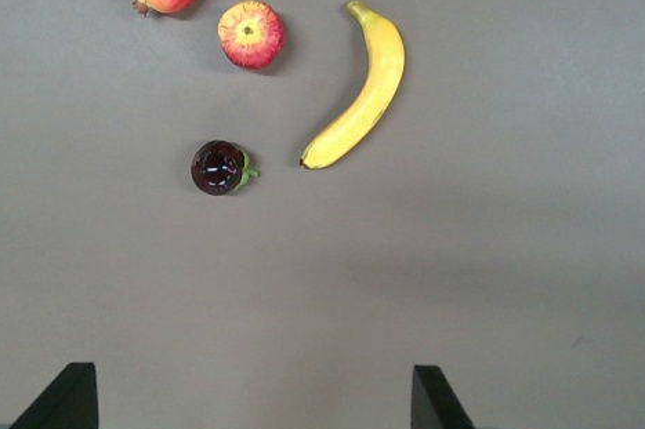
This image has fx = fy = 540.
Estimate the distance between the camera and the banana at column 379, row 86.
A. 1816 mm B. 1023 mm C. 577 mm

C

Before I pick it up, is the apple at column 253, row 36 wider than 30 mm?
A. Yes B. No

A

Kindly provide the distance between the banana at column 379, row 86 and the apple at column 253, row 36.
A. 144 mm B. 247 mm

A

